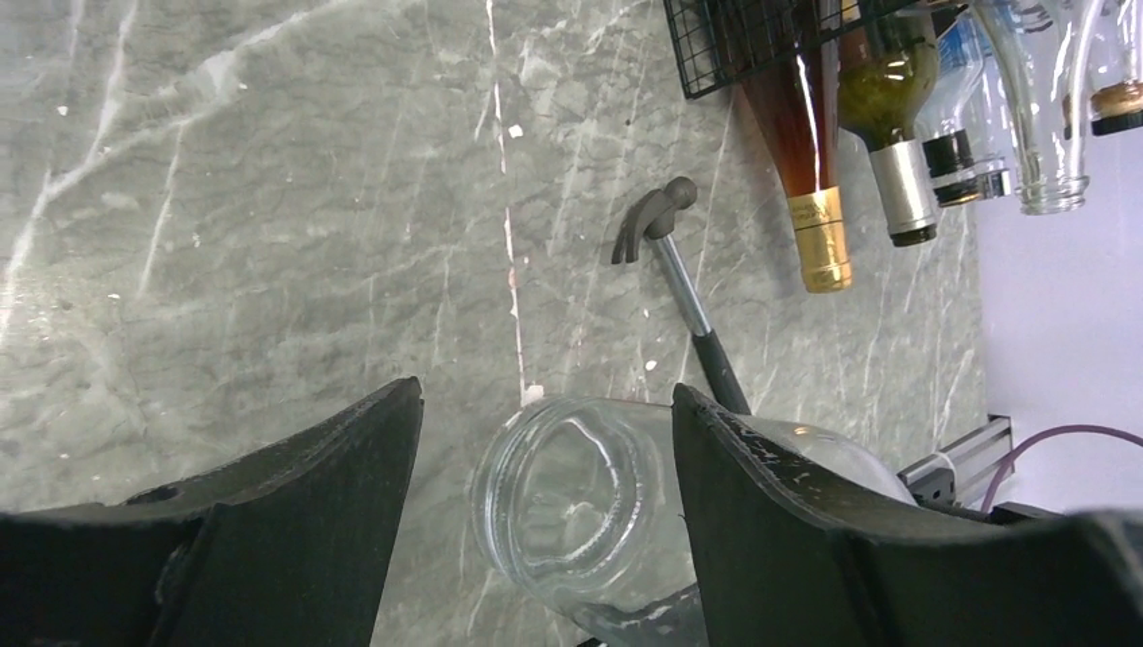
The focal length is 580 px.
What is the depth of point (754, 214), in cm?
38.6
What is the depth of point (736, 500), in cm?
9.6
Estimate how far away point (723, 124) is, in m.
0.368
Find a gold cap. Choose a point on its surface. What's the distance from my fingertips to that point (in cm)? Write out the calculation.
Where the fingertips would meet: pixel (546, 395), depth ≈ 14.9 cm
Gold cap: pixel (816, 208), depth ≈ 34.2 cm
Ahead = object depth − fingertip depth = 34.2 − 14.9 = 19.3 cm
Right of the fingertips ≈ 15.1 cm
Down from the fingertips ≈ -8.8 cm
Straight-line distance = √(ahead² + right² + down²) = √(19.3² + 15.1² + (-8.8)²) = 26.0 cm
